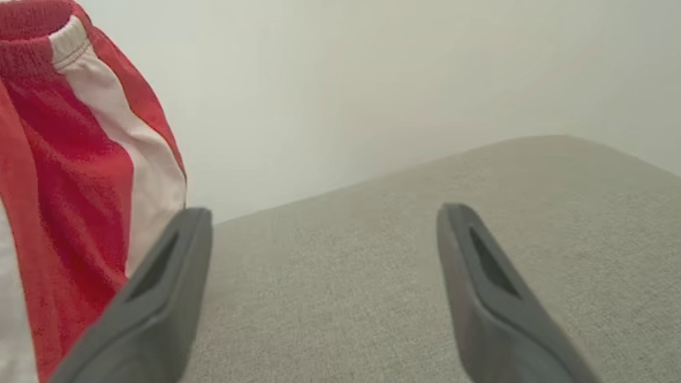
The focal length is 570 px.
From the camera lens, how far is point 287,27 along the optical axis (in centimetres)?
65.0

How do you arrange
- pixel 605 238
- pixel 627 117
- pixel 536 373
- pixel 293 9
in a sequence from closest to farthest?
pixel 536 373, pixel 605 238, pixel 293 9, pixel 627 117

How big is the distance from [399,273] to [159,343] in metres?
0.301

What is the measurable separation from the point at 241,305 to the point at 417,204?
6.93 inches

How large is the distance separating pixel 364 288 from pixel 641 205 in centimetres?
21.2

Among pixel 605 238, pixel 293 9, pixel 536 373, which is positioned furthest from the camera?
pixel 293 9

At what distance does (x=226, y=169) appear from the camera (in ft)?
2.258

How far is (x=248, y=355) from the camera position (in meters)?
0.333

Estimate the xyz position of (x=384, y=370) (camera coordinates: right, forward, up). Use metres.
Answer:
(0.024, 0.299, -0.096)

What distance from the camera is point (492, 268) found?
0.096 metres

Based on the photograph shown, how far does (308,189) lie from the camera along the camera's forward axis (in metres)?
0.713

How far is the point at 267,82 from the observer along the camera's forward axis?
0.665 m

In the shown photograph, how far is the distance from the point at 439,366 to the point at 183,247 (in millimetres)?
224

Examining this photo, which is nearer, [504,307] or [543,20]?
[504,307]

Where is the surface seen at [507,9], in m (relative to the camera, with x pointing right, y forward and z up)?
(0.202, 0.682, 0.219)

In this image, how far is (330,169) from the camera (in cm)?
70.8

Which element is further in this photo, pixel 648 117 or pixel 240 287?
pixel 648 117

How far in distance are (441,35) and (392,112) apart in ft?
0.355

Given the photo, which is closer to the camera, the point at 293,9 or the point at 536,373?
the point at 536,373

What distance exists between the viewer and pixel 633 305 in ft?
1.005

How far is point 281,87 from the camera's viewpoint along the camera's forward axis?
2.197ft

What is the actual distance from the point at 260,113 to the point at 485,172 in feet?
0.941

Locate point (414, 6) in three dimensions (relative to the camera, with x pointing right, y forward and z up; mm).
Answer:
(87, 666, 217)
